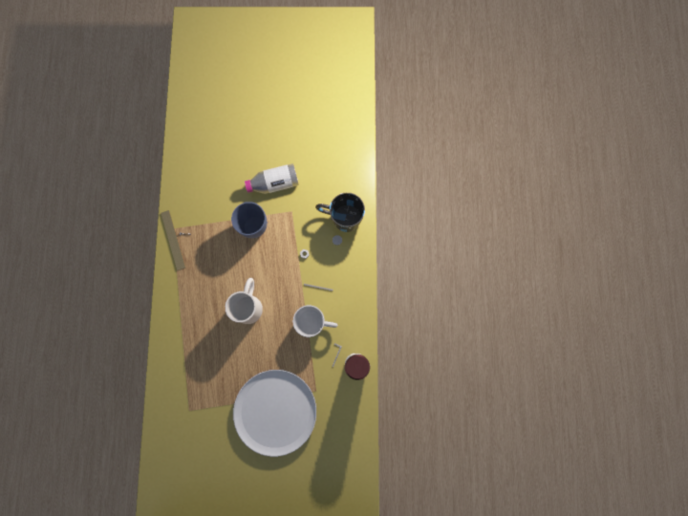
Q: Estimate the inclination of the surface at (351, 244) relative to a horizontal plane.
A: 0°
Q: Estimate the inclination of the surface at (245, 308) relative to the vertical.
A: 90°
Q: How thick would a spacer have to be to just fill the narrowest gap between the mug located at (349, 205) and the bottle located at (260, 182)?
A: 7.5 cm
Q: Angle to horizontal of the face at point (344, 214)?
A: 0°
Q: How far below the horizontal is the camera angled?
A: 79°
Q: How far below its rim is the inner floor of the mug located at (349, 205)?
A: 7.5 cm
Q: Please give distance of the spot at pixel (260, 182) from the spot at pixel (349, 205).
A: 22.1 cm
